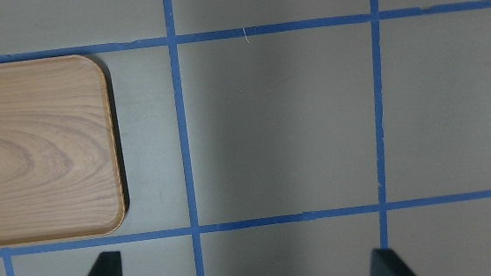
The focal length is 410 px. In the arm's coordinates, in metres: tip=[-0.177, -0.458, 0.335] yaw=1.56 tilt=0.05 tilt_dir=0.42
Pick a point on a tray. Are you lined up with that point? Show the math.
Tray: at (25, 169)
Where the gripper would land: (216, 119)
Gap right in the image ≈ -0.234 m
Gap up in the image ≈ -0.058 m
Image right, in the arm's axes = (cos(yaw), sin(yaw)) = (cos(1.56), sin(1.56)) = (0.011, 1.000)
Image up, in the arm's axes = (-sin(yaw), cos(yaw)) = (-1.000, 0.011)
Move = gap right × image right + gap up × image up = -0.234 × (0.011, 1.000) + (-0.058) × (-1.000, 0.011) = (0.055, -0.235) m
Goal = tip + move = (-0.177, -0.458) + (0.055, -0.235) = (-0.122, -0.693) m
Length of the move = √(0.055² + (-0.235)²) = 0.241 m
Lined up (within 0.02 m)? 0.241 ≥ 0.02, so no
